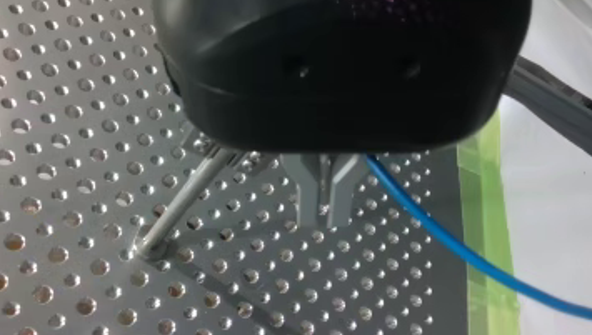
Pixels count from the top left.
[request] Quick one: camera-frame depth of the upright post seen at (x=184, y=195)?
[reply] Close to 21.4 centimeters.
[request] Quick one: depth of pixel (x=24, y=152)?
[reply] Close to 25.7 centimeters.
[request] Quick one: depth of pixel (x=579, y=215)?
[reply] Close to 48.6 centimeters.
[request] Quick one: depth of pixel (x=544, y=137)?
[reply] Close to 50.8 centimeters.
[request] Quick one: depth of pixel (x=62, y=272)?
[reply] Close to 24.1 centimeters.
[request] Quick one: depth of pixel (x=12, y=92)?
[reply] Close to 26.9 centimeters.
